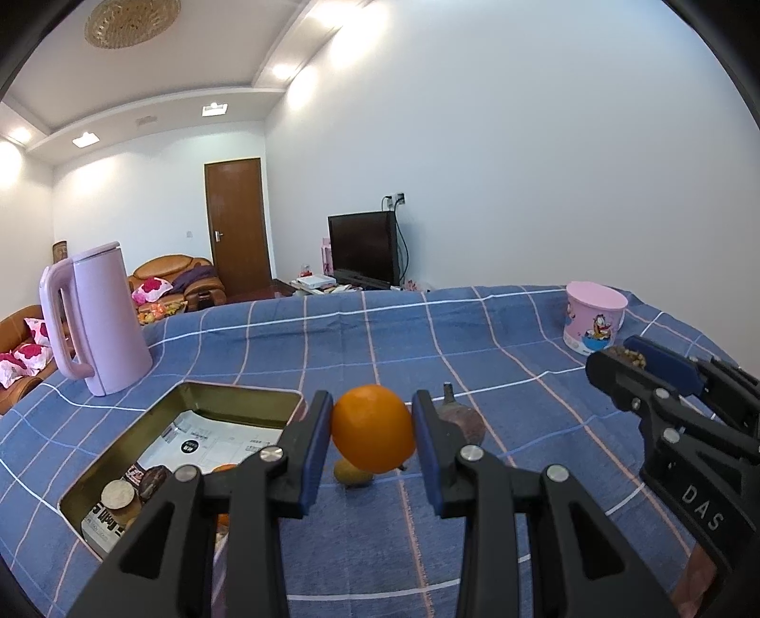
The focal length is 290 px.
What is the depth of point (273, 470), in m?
0.070
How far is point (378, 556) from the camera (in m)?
0.134
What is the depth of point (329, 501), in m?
0.177
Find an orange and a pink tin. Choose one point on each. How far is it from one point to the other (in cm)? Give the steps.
Orange: pixel (373, 432), depth ~ 10.7 cm
Pink tin: pixel (594, 307), depth ~ 29.9 cm
Gap in the image plane ~ 29.9 cm
Depth gap = 29.9 - 10.7 = 19.2 cm
Total distance = sqrt(gap in the image plane**2 + depth gap**2) = sqrt(29.9**2 + 19.2**2) = 35.5 cm
